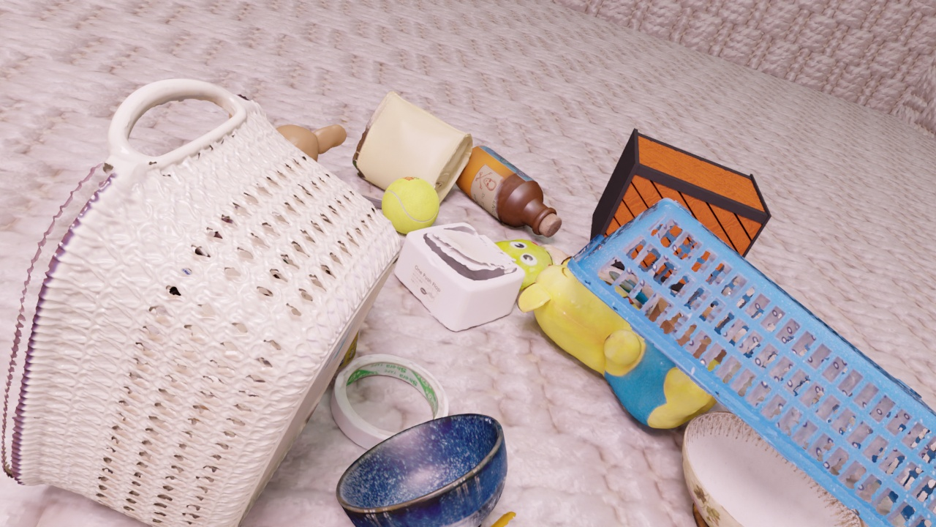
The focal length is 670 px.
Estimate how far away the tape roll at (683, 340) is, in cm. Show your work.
Edge pixels: (658, 300), (726, 355)
Actual size across the view ≈ 10.0 cm
Size in the image = √((726 − 658)² + (355 − 300)²) = 87 px
Distance from the camera = focal length × actual size ÷ size in the image = 670 × 10.0 ÷ 87 = 77.0 cm
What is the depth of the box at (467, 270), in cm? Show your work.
Edge pixels: (410, 232), (505, 315)
Actual size across the view ≈ 12.8 cm
Size in the image = √((505 − 410)² + (315 − 232)²) = 126 px
Distance from the camera = focal length × actual size ÷ size in the image = 670 × 12.8 ÷ 126 = 68.1 cm
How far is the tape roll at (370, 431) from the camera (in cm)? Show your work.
Edge pixels: (334, 419), (434, 377)
Actual size across the view ≈ 8.7 cm
Size in the image = √((434 − 334)² + (419 − 377)²) = 108 px
Distance from the camera = focal length × actual size ÷ size in the image = 670 × 8.7 ÷ 108 = 54.0 cm
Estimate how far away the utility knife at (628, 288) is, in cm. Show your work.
Edge pixels: (609, 270), (646, 302)
Actual size across the view ≈ 5.4 cm
Size in the image = √((646 − 609)² + (302 − 270)²) = 49 px
Distance from the camera = focal length × actual size ÷ size in the image = 670 × 5.4 ÷ 49 = 73.8 cm
